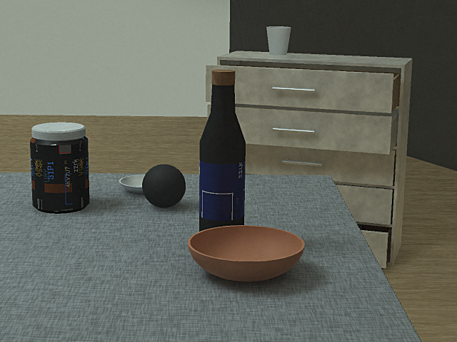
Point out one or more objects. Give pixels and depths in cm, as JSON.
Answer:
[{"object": "ball", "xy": [163, 185], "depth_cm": 127.8}, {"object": "bottle", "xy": [222, 158], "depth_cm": 109.1}]

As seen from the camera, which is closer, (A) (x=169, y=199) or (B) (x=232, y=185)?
(B) (x=232, y=185)

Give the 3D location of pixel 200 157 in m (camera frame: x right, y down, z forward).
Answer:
(-0.037, -0.017, 1.113)

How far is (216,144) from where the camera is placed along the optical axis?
1089 mm

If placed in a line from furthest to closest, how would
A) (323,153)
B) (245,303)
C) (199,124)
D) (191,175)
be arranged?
(199,124)
(323,153)
(191,175)
(245,303)

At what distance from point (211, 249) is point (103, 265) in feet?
0.441

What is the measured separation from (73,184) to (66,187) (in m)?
0.012

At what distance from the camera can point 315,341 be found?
84.8 centimetres

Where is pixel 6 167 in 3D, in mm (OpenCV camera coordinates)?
(-1094, -16, 4239)

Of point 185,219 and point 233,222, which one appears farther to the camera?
point 185,219

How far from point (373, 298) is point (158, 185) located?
43.1 centimetres

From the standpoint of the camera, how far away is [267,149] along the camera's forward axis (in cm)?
294.2

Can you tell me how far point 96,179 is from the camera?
1.486 m

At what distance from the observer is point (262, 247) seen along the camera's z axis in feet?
3.555

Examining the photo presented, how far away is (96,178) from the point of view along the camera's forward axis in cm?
149.1

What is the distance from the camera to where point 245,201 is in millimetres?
1357

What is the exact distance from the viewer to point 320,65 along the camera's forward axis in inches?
120.81

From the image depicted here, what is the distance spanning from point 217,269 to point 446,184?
3223 mm
